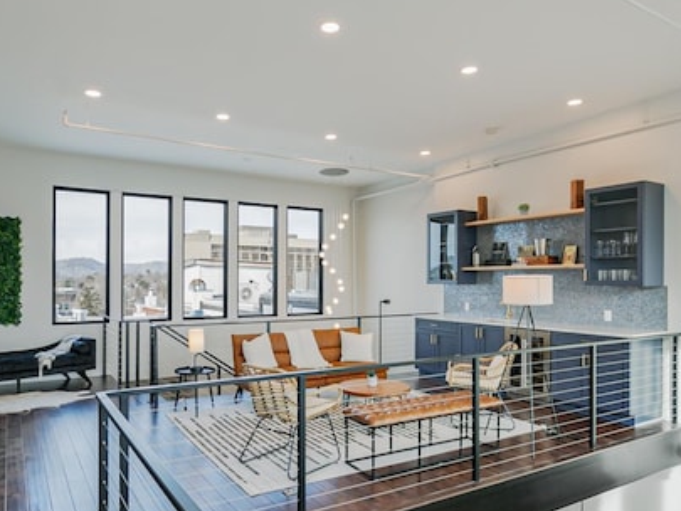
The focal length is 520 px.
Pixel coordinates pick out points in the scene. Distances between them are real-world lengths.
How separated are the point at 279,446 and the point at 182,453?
32.7 inches

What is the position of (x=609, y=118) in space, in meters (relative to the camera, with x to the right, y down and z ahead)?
(2.89, -1.47, 5.92)

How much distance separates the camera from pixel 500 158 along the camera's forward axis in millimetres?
7125

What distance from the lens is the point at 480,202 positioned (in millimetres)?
7238

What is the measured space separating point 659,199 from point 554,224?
1255mm

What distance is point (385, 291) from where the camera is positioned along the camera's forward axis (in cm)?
930

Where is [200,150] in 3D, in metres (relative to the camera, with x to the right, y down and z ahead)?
(-1.98, -1.46, 7.31)

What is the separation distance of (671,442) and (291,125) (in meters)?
5.00

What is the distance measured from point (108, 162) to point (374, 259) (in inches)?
188

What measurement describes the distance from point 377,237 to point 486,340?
12.3 feet

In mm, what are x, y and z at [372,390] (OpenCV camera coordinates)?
(278, 1220, 4604)

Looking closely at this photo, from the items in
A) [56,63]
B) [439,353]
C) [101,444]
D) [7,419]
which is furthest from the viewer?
[439,353]

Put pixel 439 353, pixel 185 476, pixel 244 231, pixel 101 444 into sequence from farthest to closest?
pixel 244 231 → pixel 439 353 → pixel 185 476 → pixel 101 444

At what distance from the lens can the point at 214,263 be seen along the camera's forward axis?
344 inches

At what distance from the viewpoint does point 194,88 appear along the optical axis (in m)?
5.01

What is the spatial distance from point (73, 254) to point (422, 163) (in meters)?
5.49

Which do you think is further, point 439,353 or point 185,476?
point 439,353

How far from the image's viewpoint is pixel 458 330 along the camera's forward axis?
261 inches

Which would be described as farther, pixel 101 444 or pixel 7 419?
pixel 7 419

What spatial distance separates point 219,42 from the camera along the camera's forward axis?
13.5ft

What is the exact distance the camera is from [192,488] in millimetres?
3535

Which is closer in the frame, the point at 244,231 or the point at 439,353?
the point at 439,353

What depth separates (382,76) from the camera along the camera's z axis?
15.9ft
